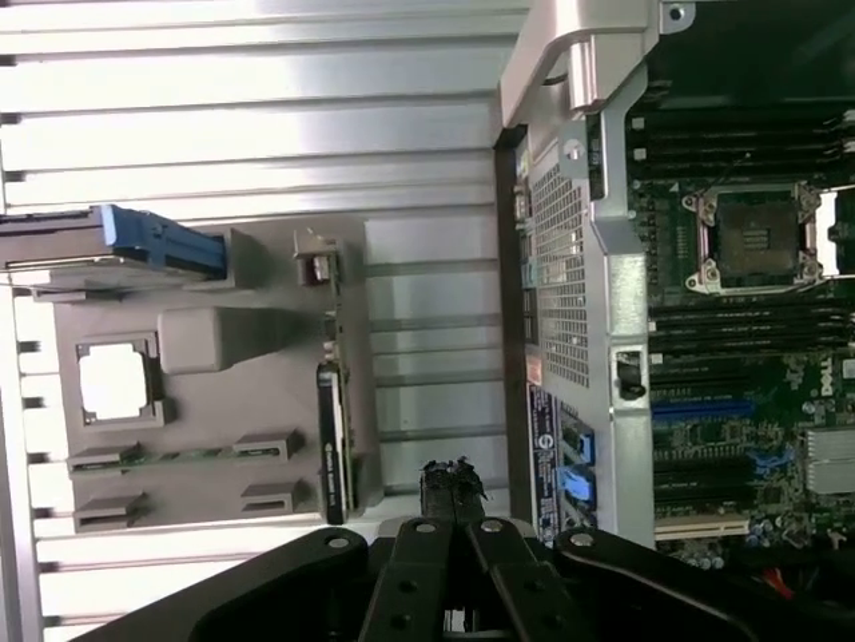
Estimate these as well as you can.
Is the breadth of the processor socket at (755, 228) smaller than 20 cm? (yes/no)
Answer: yes
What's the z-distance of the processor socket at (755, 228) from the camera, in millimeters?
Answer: 361
